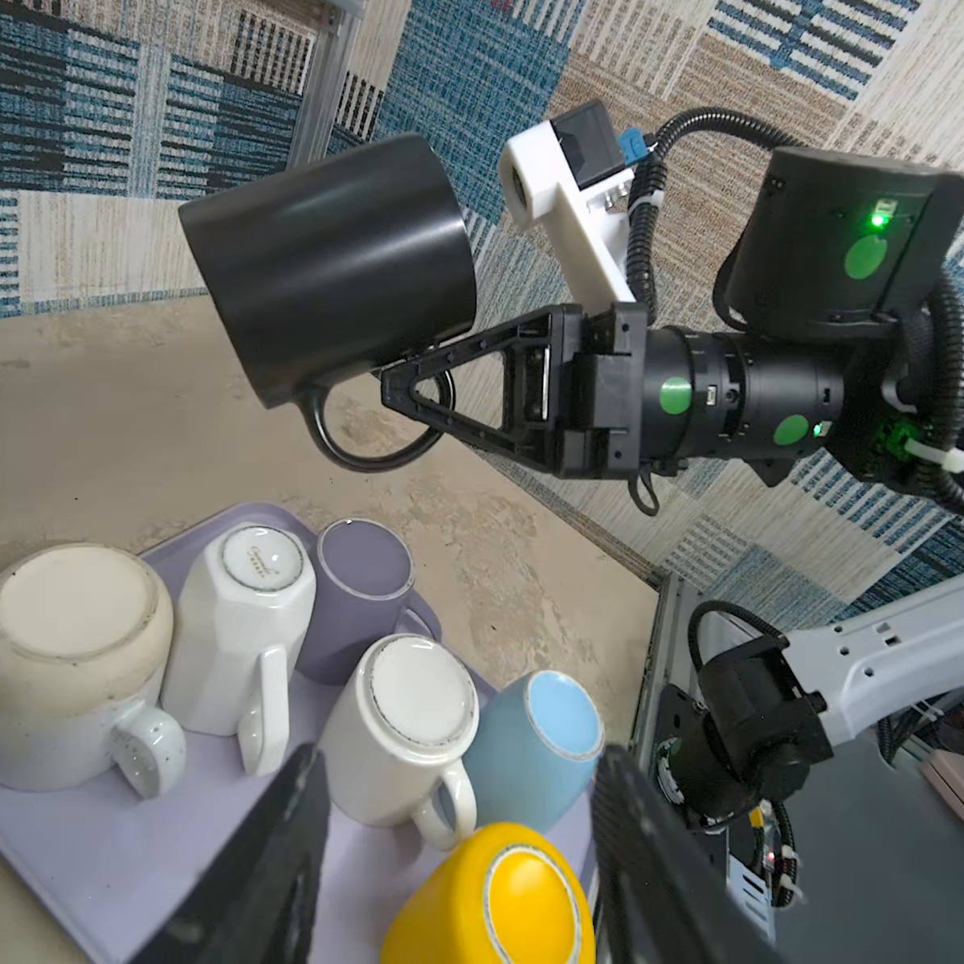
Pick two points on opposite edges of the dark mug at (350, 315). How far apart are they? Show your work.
True span ≈ 9.5 cm
Endpoints: (236, 353), (474, 275)
Span in pixels = √((474 − 236)² + (353 − 275)²) = 250 px
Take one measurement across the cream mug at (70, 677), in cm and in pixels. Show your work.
True span ≈ 12.0 cm
Endpoints: (62, 545), (77, 784)
Span in pixels = √((77 − 62)² + (784 − 545)²) = 239 px
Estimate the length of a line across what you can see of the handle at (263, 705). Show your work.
True span ≈ 6.8 cm
Endpoints: (263, 651), (263, 774)
Span in pixels = 774 − 651 = 123 px
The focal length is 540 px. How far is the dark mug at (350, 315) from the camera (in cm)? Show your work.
Distance = focal length × true span ÷ span in pixels = 540 × 9.5 ÷ 250 = 20.5 cm
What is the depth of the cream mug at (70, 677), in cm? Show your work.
Distance = focal length × true span ÷ span in pixels = 540 × 12.0 ÷ 239 = 27.1 cm
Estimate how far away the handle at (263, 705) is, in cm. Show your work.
Distance = focal length × true span ÷ span in pixels = 540 × 6.8 ÷ 123 = 29.9 cm
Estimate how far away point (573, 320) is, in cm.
22.3
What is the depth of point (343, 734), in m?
0.331
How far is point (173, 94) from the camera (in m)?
0.591
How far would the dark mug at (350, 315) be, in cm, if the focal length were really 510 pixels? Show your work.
Distance = focal length × true span ÷ span in pixels = 510 × 9.5 ÷ 250 = 19.4 cm
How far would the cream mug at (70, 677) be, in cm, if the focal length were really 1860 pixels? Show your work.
Distance = focal length × true span ÷ span in pixels = 1860 × 12.0 ÷ 239 = 93.4 cm
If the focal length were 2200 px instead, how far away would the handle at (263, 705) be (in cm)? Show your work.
Distance = focal length × true span ÷ span in pixels = 2200 × 6.8 ÷ 123 = 121.6 cm
